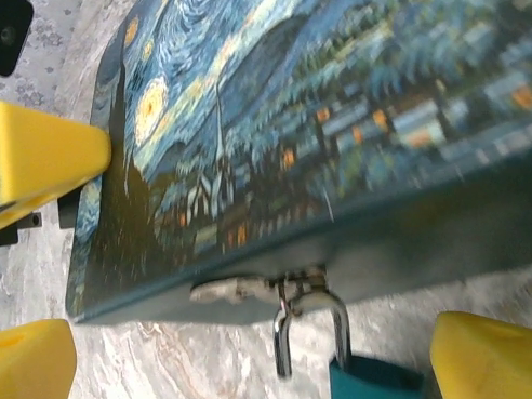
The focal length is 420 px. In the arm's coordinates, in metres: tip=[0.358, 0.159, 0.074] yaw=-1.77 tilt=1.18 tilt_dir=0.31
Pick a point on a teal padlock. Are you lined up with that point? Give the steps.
Teal padlock: at (376, 397)
Going straight down, the gripper lands at: (362, 346)
Offset right in the picture: about 0.004 m
Offset up in the picture: about -0.013 m
Picture right, in the arm's axes = (cos(yaw), sin(yaw)) = (cos(-1.77), sin(-1.77)) = (-0.198, -0.980)
Picture up, in the arm's axes = (-sin(yaw), cos(yaw)) = (0.980, -0.198)
Move = offset right * picture right + offset up * picture up = 0.004 * (-0.198, -0.980) + (-0.013) * (0.980, -0.198) = (-0.014, -0.001) m
New position = tip + move = (0.358, 0.159) + (-0.014, -0.001) = (0.344, 0.158) m
Distance to move = sqrt((-0.014)^2 + (-0.001)^2) = 0.014 m
Lined up (within 0.02 m)? 0.014 < 0.02, so yes
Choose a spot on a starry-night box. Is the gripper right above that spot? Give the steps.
Starry-night box: at (354, 56)
Going straight down, the gripper lands at: (362, 346)
Offset right in the picture: about 0.046 m
Offset up in the picture: about 0.038 m
Picture right, in the arm's axes = (cos(yaw), sin(yaw)) = (cos(-1.77), sin(-1.77)) = (-0.198, -0.980)
Picture up, in the arm's axes = (-sin(yaw), cos(yaw)) = (0.980, -0.198)
Move = offset right * picture right + offset up * picture up = 0.046 * (-0.198, -0.980) + 0.038 * (0.980, -0.198) = (0.028, -0.053) m
New position = tip + move = (0.358, 0.159) + (0.028, -0.053) = (0.386, 0.106) m
Distance to move = sqrt(0.028^2 + (-0.053)^2) = 0.060 m
Lined up (within 0.02 m)? 0.060 >= 0.02, so no
